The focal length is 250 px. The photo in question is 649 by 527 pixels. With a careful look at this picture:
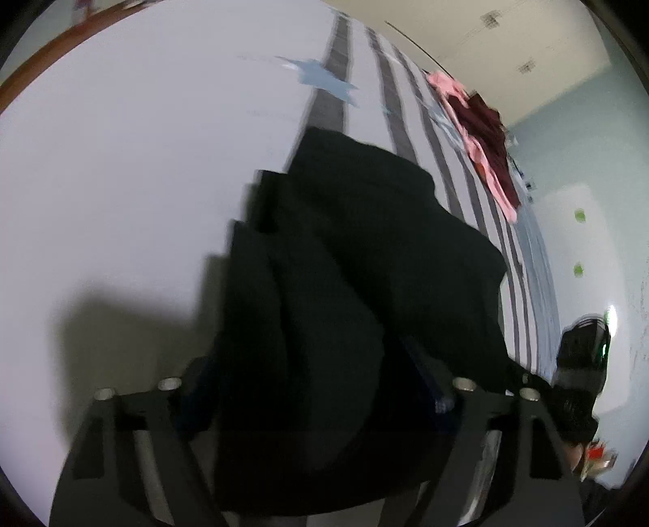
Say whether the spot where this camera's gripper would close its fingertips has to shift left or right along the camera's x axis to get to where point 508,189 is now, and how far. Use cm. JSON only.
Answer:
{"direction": "right", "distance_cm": 52.1}

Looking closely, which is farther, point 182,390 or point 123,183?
point 123,183

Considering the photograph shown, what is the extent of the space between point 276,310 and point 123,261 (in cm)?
7.1

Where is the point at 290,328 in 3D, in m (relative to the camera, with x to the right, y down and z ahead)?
(-0.013, 0.029, 0.110)

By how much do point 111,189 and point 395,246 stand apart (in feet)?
0.552

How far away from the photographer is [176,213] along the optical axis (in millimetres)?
96

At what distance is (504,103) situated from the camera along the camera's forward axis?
1107 mm

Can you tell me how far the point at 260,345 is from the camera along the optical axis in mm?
102

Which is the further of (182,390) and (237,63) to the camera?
(237,63)

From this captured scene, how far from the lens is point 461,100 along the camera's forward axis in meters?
0.533

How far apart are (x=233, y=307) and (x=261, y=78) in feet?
0.580

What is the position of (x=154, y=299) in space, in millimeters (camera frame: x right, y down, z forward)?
(-65, 13, 83)

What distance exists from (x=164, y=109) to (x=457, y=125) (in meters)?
0.644

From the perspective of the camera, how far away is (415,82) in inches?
16.72

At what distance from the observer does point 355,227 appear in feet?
0.506

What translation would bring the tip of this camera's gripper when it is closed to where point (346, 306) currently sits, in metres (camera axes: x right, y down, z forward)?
(0.014, -0.014, -0.003)

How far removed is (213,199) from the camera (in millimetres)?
109

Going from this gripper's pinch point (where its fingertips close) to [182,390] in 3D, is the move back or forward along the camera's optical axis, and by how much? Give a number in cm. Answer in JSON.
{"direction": "back", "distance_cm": 7.0}

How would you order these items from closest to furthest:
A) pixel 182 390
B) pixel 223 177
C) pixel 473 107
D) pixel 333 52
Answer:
pixel 182 390 → pixel 223 177 → pixel 333 52 → pixel 473 107

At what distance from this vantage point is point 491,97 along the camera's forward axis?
3.654ft

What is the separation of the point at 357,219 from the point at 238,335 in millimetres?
101

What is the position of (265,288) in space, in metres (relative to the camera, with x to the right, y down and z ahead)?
(-0.025, 0.011, 0.113)

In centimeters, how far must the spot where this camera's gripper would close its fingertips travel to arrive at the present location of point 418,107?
41.4

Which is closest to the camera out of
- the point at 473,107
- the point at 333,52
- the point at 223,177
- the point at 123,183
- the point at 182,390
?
the point at 182,390

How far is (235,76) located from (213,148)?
86 millimetres

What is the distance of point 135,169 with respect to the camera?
88mm

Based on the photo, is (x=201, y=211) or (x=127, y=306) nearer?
(x=127, y=306)
